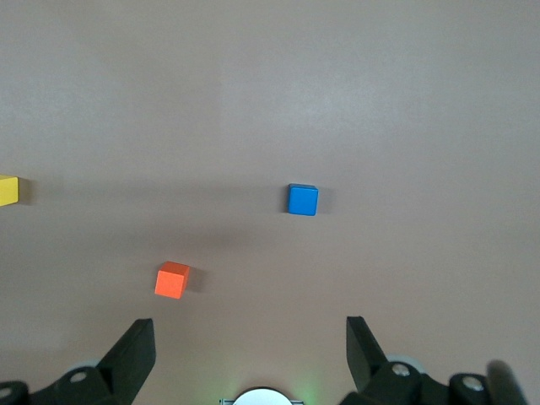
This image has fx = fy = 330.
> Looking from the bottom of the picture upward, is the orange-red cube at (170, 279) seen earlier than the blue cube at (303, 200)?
yes
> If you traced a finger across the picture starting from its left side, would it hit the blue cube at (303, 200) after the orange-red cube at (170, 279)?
yes
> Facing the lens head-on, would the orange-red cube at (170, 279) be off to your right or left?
right
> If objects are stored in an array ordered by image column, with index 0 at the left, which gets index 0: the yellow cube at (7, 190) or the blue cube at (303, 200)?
the yellow cube
